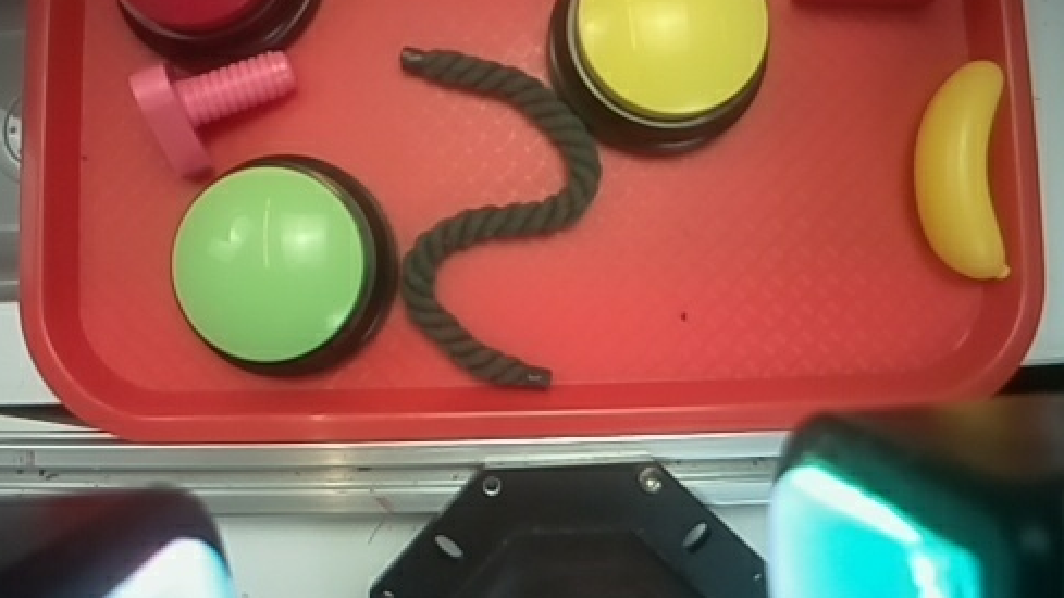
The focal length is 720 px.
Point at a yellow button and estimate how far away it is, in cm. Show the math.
Location: (669, 11)
Opposite edges: (577, 25), (766, 25)
Span in pixels = 766 - 577 = 189 px
Actual span ≈ 7.0 cm
Distance from the camera = focal length · actual span / span in pixels = 720 · 7.0 / 189 = 26.7 cm
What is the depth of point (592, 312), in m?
0.291
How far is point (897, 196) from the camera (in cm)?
29.5
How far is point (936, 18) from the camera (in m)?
0.298
